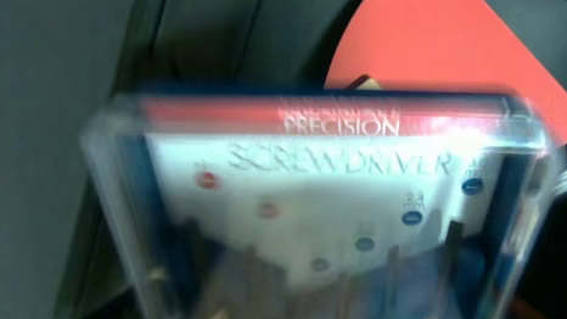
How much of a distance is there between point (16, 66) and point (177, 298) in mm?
104

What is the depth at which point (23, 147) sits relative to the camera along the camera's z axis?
13.5 cm

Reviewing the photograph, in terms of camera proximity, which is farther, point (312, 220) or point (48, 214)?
point (48, 214)

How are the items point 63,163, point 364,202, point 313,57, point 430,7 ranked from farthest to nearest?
point 313,57
point 430,7
point 63,163
point 364,202

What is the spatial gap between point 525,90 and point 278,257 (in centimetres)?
13.2

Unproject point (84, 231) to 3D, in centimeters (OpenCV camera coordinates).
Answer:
(-6.1, 2.2, 12.8)

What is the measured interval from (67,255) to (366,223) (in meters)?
0.11

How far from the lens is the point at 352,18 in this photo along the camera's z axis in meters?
0.16

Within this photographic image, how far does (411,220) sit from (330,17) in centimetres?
12.6

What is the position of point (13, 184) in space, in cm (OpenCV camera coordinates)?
(-8.8, 0.8, 13.9)

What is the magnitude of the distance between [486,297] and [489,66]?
111mm

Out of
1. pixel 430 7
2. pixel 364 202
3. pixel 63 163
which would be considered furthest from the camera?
pixel 430 7

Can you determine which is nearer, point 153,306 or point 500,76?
point 153,306

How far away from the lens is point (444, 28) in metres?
0.15

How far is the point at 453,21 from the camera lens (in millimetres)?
147

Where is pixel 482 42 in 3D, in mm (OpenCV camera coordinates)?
(77, -46, 146)

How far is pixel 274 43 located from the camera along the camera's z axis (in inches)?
6.76

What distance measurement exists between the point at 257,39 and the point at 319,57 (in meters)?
0.03

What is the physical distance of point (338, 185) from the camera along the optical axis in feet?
0.20

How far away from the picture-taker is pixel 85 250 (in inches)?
5.05

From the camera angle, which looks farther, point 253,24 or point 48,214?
point 253,24

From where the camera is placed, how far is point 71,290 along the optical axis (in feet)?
0.43

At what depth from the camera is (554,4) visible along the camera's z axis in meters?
0.15
